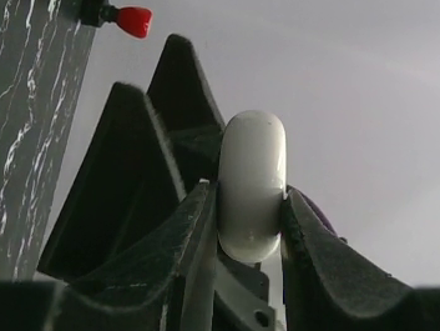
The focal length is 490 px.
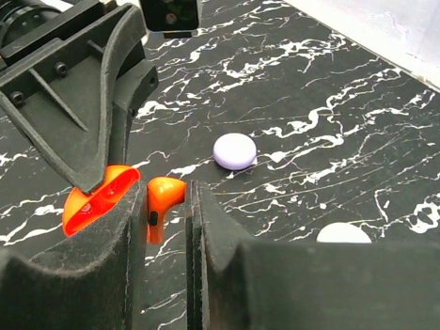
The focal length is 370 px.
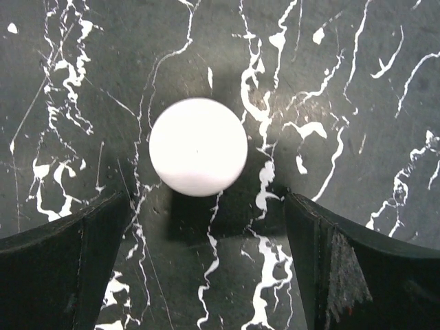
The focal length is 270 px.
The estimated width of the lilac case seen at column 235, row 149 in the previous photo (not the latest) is 5.0 cm.
